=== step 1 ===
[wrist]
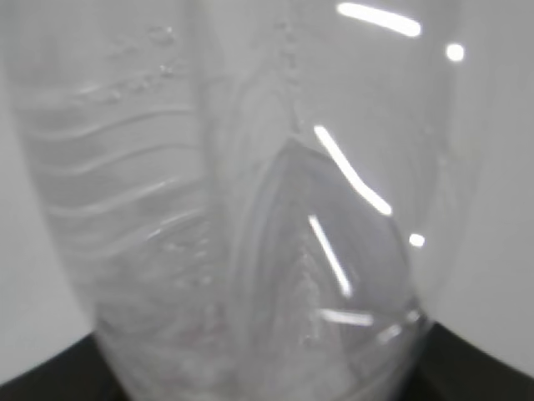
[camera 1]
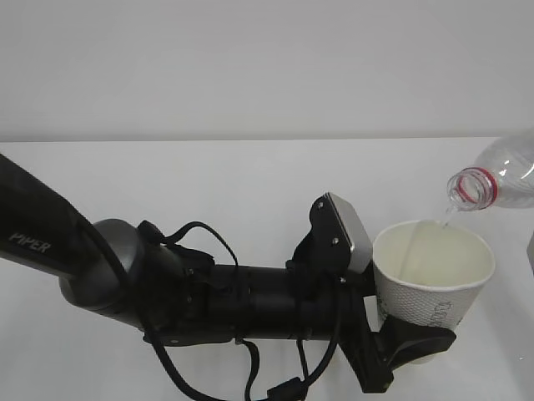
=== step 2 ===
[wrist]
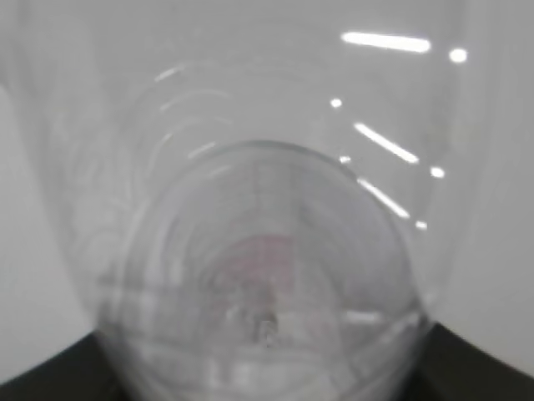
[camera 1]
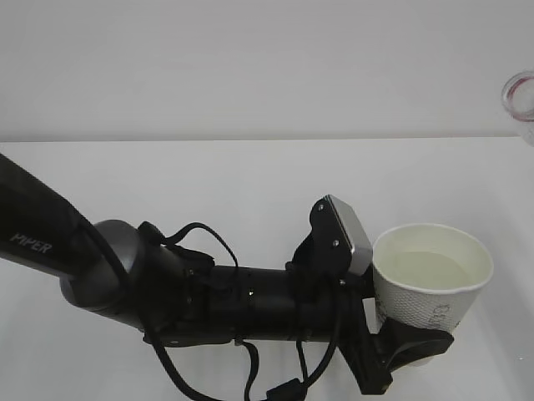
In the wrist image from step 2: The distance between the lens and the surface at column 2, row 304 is 30.4 centimeters.
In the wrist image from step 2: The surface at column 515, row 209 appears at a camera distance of 31.7 centimeters.
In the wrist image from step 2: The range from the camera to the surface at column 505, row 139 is 32.3 centimeters.
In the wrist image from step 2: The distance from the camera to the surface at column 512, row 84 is 32.8 centimeters.
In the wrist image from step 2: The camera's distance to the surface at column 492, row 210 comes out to 31.8 centimeters.
